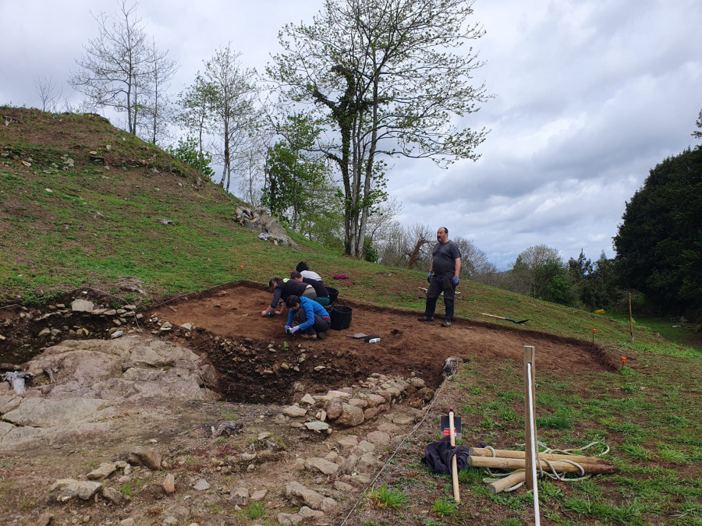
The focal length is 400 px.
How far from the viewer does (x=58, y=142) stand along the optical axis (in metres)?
17.5

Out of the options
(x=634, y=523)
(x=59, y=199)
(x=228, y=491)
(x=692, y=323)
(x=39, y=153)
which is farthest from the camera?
(x=692, y=323)

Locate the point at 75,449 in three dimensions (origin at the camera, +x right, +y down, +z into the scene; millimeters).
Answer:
(-2613, 1767, 3754)

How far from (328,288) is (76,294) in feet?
16.1

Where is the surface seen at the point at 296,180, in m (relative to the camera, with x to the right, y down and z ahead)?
(-4.14, -6.32, 30.28)

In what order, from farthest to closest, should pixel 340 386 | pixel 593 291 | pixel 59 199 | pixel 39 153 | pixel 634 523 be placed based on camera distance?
pixel 593 291 → pixel 39 153 → pixel 59 199 → pixel 340 386 → pixel 634 523

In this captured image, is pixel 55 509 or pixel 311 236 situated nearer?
pixel 55 509

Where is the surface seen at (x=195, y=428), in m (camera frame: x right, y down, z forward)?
(-1.65, 1.75, 4.20)

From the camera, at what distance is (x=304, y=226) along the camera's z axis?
36.3 meters

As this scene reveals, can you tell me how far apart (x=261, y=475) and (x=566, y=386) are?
179 inches

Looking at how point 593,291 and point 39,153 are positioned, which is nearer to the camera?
point 39,153

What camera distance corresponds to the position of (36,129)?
58.8 ft

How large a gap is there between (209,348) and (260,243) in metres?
9.58

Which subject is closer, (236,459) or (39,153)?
(236,459)

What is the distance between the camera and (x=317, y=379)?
20.6 feet

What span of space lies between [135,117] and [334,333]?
78.1 ft

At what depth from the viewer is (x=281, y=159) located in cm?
2812

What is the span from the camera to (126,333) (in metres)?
6.99

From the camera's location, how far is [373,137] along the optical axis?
20094mm

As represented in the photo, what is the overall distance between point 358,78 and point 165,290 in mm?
15428

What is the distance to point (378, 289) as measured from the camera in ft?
40.4

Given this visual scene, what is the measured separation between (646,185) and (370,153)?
73.4 ft

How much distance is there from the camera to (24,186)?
12.7m
